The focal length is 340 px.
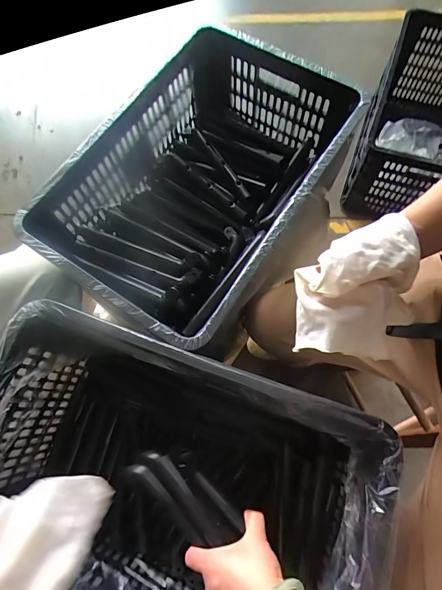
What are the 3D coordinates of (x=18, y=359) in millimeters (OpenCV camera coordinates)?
(-293, 94, 499)

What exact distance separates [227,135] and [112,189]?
0.935 ft

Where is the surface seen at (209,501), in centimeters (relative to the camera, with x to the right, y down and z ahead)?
(-1.5, 26.9, 44.9)

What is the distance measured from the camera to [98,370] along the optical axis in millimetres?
707

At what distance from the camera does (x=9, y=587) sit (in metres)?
0.241

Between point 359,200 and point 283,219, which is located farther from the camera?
point 359,200

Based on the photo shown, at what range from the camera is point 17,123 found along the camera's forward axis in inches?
54.27

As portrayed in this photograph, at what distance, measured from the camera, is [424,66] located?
113.5 centimetres

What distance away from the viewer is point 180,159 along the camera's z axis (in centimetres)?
74.4

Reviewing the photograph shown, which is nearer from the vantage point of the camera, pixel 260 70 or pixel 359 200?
pixel 260 70

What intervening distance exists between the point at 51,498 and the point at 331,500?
40.2cm

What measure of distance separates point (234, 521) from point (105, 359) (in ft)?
1.331

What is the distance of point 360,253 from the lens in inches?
14.35

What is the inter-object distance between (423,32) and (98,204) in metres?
1.098

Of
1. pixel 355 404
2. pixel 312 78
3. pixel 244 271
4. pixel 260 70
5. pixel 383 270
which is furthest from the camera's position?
pixel 355 404

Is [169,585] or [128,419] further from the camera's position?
[128,419]

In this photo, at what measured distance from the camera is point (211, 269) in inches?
24.89

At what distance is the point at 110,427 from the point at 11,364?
9.69 inches

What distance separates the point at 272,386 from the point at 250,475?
25.2cm

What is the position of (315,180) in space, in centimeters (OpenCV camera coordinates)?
(14.7, -17.7, 53.4)

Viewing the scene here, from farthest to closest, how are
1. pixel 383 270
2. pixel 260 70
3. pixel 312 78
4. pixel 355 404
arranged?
pixel 355 404
pixel 260 70
pixel 312 78
pixel 383 270

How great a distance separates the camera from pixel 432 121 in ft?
3.872

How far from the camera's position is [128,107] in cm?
60.8
